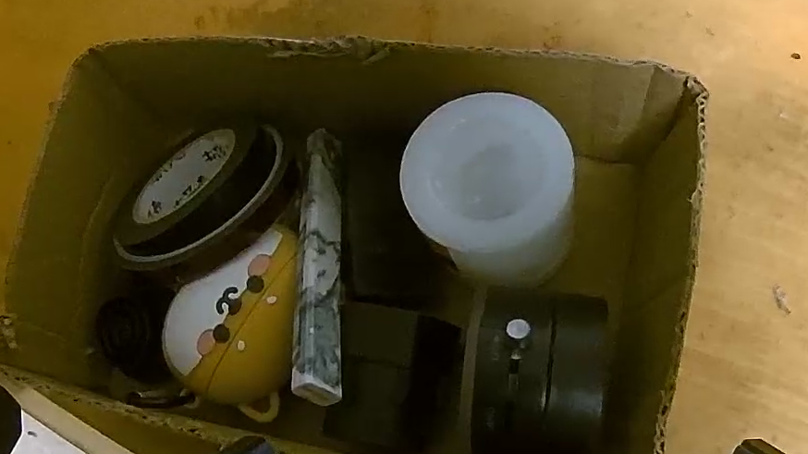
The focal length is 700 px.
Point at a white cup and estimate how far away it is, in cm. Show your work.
Location: (488, 187)
Opposite edges: (482, 282), (491, 92)
Apparent size = √((491 − 482)² + (282 − 92)²) = 190 px
Real size ≈ 6.1 cm
Depth = focal length × real size / apparent size = 700 × 6.1 / 190 = 22.5 cm
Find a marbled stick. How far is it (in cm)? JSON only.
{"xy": [321, 272], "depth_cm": 23.2}
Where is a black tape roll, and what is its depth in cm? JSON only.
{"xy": [201, 197], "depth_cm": 22.4}
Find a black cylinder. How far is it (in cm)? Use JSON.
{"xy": [539, 374], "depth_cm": 19.5}
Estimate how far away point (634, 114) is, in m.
0.232
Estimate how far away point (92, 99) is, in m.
0.235
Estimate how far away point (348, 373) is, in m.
0.221
